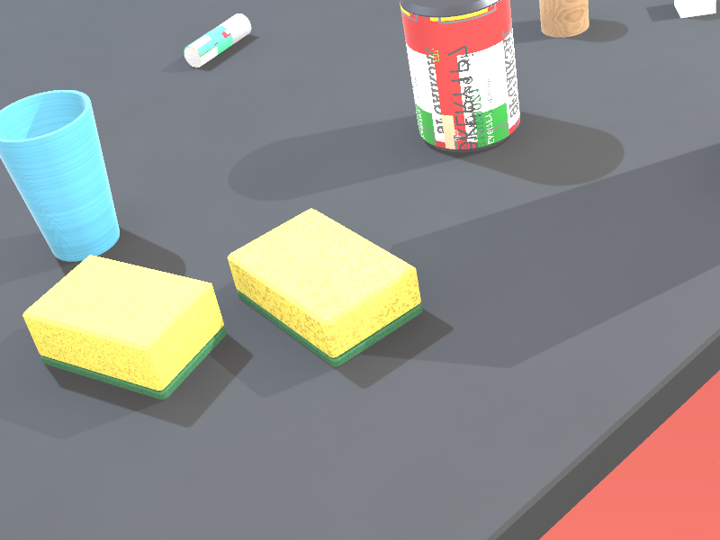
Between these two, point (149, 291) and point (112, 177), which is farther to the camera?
point (112, 177)

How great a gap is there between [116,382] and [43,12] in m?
0.649

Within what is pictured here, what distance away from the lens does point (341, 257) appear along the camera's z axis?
642 millimetres

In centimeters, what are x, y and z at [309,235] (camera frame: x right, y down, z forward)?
(-3.1, -2.1, 66.7)

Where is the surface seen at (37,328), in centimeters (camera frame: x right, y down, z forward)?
(-18.8, 3.4, 63.9)

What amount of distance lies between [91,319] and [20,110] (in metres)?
0.189

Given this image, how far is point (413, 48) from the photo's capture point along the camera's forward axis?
0.748 m

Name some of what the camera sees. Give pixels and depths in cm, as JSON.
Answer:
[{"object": "sponge", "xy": [326, 285], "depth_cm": 62.3}, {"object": "battery", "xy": [217, 40], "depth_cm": 97.5}]

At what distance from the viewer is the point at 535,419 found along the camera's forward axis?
55.7 cm

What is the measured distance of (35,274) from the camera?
744 mm

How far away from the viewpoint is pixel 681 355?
22.72 inches

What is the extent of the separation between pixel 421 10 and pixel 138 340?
0.293m

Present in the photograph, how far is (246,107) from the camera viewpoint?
895 mm

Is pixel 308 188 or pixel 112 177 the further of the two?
pixel 112 177

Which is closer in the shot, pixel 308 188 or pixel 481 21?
pixel 481 21

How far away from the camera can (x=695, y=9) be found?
891mm

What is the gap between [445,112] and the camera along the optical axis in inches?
29.95

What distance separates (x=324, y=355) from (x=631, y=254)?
7.65 inches
